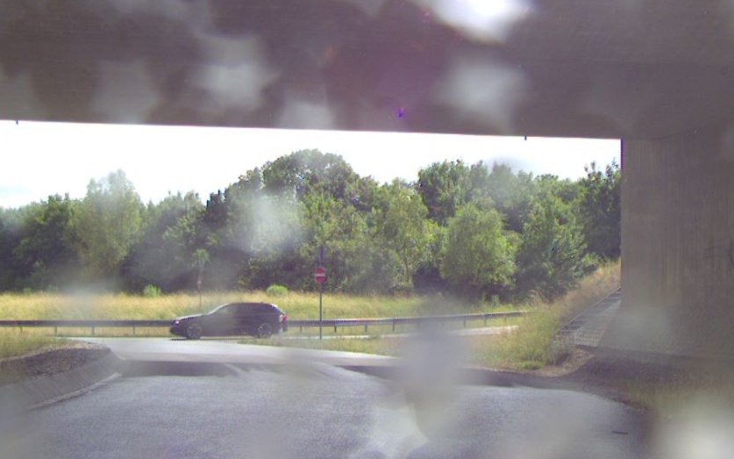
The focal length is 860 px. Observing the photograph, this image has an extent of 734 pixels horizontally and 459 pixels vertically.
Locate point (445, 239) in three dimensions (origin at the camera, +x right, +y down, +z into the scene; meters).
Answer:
(5.36, 0.71, 60.92)

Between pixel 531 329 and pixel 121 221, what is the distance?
58.7 meters

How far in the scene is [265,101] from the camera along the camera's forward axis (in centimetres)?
1918

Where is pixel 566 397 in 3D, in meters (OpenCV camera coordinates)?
(2.91, 2.37, 12.78)

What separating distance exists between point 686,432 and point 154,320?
112 ft

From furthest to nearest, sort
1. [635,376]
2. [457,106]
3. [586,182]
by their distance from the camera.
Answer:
[586,182] > [457,106] > [635,376]

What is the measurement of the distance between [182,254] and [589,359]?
54.8m

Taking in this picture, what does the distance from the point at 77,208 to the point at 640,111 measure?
6585cm

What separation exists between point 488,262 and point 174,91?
48.4 metres

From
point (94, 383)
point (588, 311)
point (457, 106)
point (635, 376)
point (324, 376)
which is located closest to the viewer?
point (94, 383)

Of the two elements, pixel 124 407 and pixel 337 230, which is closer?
pixel 124 407

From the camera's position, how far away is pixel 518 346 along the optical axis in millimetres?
24916

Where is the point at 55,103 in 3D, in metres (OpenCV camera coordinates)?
(-7.00, -2.71, 19.12)

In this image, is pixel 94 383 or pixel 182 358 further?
pixel 182 358

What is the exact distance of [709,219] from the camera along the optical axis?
21348mm

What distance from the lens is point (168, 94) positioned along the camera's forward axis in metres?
18.3

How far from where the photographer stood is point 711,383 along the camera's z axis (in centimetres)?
1399

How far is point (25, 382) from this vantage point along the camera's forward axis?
421 inches

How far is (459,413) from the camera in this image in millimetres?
10474

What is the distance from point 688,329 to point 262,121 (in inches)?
439

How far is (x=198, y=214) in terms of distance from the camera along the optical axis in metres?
78.3

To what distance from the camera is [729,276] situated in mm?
20506

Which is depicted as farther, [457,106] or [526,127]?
[526,127]
